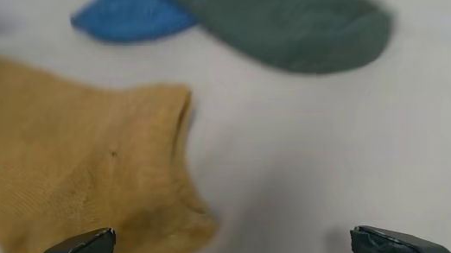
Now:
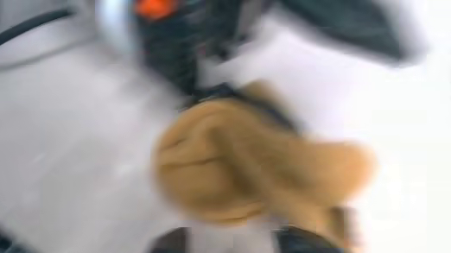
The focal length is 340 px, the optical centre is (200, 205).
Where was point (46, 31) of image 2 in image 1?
out of view
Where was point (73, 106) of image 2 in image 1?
out of view
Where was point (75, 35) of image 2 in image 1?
out of view
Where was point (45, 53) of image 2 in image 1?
out of view
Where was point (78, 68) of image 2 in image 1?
out of view
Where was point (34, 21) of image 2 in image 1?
out of view
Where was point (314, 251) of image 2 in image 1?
on the gripper
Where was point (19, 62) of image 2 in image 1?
out of view
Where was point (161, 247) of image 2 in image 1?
on the gripper
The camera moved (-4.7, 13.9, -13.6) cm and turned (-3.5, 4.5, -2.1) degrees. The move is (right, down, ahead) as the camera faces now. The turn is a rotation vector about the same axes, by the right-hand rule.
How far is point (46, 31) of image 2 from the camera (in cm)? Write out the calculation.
In image 1: out of view, so can't triangulate
Depth by eye: about 23.7 cm
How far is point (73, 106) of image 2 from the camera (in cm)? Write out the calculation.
In image 1: out of view, so can't triangulate
Depth by eye: about 21.1 cm
